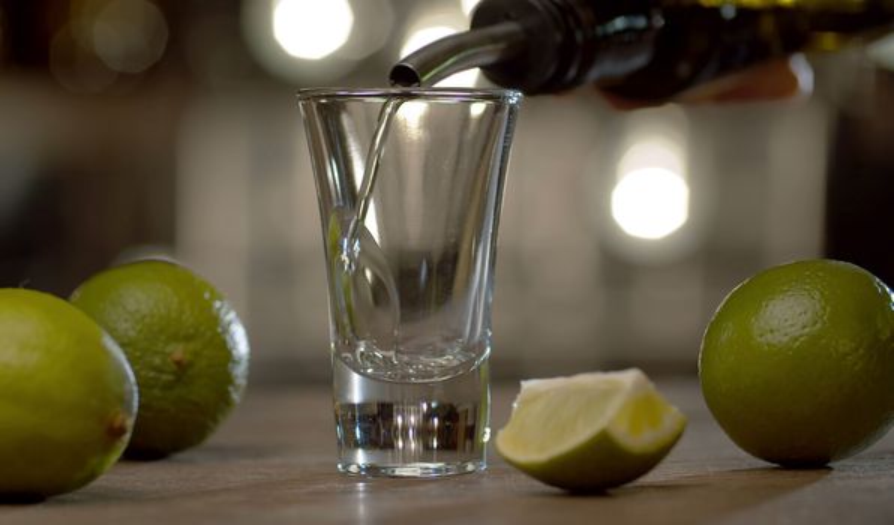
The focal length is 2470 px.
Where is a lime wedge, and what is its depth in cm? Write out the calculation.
Position in the image: (590, 429)
Opposite edges: (497, 438), (684, 420)
Apparent span = sqrt((684 - 497)^2 + (438 - 420)^2) = 188 px
Physical span ≈ 4.0 cm
Depth = focal length * physical span / apparent span = 2470 * 4.0 / 188 = 52.6 cm
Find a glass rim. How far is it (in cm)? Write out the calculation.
Position in the image: (411, 93)
Opposite edges: (297, 93), (519, 93)
Apparent span = 519 - 297 = 222 px
Physical span ≈ 4.9 cm
Depth = focal length * physical span / apparent span = 2470 * 4.9 / 222 = 54.5 cm
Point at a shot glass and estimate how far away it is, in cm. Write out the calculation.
Position in the image: (410, 269)
Opposite edges: (407, 89), (413, 476)
Apparent span = sqrt((413 - 407)^2 + (476 - 89)^2) = 387 px
Physical span ≈ 8.6 cm
Depth = focal length * physical span / apparent span = 2470 * 8.6 / 387 = 54.9 cm
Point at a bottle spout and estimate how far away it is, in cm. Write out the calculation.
Position in the image: (459, 54)
Opposite edges: (389, 77), (524, 32)
Apparent span = sqrt((524 - 389)^2 + (77 - 32)^2) = 142 px
Physical span ≈ 3.3 cm
Depth = focal length * physical span / apparent span = 2470 * 3.3 / 142 = 57.4 cm
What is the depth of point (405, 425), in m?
0.55
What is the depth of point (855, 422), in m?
0.57
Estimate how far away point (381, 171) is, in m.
0.55
